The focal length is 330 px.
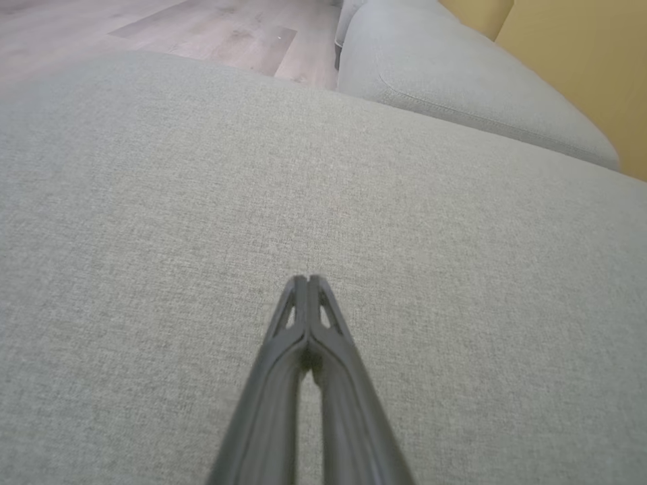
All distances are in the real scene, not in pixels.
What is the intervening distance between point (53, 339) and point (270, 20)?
2.587 m

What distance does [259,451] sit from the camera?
2.05 inches

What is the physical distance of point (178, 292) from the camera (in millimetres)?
158

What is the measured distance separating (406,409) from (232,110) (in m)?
0.273

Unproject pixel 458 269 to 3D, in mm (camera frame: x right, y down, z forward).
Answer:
(86, 17, 213)

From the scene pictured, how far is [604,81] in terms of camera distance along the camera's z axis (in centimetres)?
84.2

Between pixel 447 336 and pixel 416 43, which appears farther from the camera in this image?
pixel 416 43

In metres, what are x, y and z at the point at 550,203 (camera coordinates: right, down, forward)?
(0.203, -0.035, 0.302)

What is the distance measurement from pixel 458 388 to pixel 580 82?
3.651ft

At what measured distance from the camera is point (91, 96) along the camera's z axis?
271mm

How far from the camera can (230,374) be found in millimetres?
140

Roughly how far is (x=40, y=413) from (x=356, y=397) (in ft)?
0.430

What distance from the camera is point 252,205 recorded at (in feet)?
0.689

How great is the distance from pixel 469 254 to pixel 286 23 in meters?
2.513

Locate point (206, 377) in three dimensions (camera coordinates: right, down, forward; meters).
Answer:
(-0.051, 0.058, 0.137)

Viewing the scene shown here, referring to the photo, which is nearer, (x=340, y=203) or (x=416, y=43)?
(x=340, y=203)

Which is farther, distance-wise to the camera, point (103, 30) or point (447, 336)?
point (103, 30)

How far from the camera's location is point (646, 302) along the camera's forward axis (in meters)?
0.238

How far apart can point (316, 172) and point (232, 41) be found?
5.883 feet

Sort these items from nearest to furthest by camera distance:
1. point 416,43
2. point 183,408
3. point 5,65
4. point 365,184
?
point 183,408 < point 365,184 < point 416,43 < point 5,65

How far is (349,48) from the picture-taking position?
1169 mm

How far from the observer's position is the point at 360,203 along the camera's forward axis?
0.776 feet

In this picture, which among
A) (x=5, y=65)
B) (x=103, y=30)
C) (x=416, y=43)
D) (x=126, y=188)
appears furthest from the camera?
(x=103, y=30)
